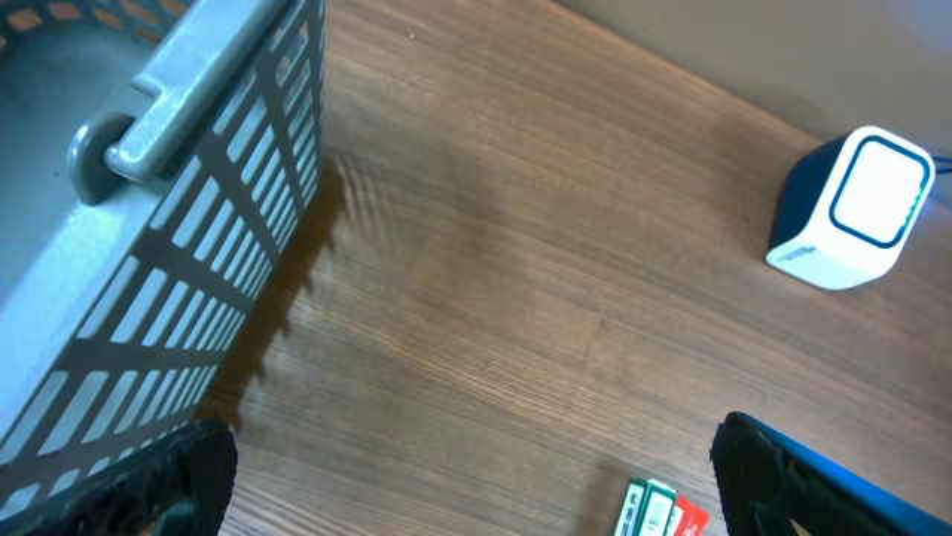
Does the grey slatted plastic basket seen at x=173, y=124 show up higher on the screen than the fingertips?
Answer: yes
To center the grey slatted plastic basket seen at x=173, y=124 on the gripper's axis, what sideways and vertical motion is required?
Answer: left 74 millimetres, up 52 millimetres
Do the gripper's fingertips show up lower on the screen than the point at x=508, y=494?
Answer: no
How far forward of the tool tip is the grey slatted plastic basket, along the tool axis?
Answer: 52 millimetres
